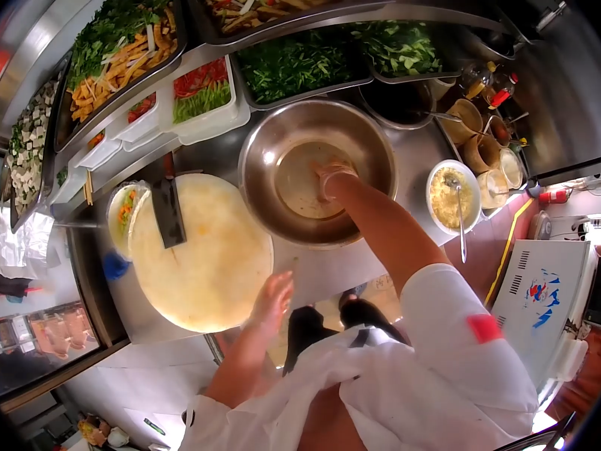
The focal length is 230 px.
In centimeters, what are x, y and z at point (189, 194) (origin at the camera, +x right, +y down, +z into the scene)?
(-31.9, -8.8, 60.8)

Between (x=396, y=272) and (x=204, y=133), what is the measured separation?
1.502 feet

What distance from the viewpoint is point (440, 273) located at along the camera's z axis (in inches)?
9.85

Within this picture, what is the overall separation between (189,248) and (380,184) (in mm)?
561

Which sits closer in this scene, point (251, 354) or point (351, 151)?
point (251, 354)

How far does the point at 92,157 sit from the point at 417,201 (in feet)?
3.388

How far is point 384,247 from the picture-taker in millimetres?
350

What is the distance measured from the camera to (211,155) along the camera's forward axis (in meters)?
0.735

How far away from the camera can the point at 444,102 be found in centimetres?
64.3

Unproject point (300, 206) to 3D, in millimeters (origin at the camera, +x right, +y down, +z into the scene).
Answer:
(1, -56, 670)

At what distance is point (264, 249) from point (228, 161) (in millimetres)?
354

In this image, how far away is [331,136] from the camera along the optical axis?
1.945 feet

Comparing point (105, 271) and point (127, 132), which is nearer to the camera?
point (127, 132)

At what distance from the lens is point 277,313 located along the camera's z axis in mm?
463

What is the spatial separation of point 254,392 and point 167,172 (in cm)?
63.5

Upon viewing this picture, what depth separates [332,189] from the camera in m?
0.520

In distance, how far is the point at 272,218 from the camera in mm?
610

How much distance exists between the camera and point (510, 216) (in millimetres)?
1651

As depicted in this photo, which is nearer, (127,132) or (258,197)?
(127,132)

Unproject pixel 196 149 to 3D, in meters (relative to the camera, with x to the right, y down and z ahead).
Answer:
(-0.363, -0.261, 0.714)

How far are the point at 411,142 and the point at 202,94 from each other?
0.653m
